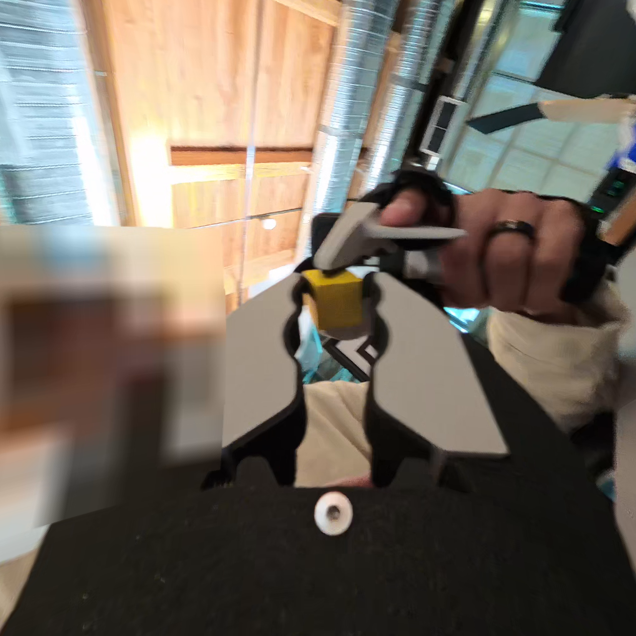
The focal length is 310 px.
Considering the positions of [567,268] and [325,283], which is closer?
[325,283]

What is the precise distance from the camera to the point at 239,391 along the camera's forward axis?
0.077 meters

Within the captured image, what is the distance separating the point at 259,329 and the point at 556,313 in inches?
9.33

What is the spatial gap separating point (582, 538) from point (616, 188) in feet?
2.810

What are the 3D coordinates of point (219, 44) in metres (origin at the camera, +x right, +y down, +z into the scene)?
(-0.720, -2.039, 2.216)

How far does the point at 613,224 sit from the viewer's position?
0.523 metres

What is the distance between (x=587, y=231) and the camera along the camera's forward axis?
15.3 centimetres

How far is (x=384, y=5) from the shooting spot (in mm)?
2223

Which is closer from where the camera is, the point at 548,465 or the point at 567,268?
the point at 548,465

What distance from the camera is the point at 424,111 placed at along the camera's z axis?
4.023 metres

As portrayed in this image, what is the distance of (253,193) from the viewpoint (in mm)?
3234

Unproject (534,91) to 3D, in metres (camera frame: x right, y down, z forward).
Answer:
(2.874, -3.013, 3.714)

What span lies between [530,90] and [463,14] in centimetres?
129.0

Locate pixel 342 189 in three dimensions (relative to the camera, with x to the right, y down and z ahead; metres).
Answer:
(0.287, -1.406, 3.251)

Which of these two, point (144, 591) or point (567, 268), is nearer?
point (144, 591)

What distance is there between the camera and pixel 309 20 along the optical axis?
2.552 m

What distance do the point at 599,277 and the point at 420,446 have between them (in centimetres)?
16.9

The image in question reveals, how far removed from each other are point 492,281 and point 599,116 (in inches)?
49.49

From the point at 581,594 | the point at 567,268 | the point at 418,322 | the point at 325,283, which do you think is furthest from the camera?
the point at 567,268

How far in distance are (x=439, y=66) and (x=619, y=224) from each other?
15.000 feet

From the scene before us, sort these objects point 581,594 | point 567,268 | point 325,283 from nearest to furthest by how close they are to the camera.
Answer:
point 581,594, point 325,283, point 567,268

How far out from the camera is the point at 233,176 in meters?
2.713

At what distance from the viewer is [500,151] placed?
168.30 inches
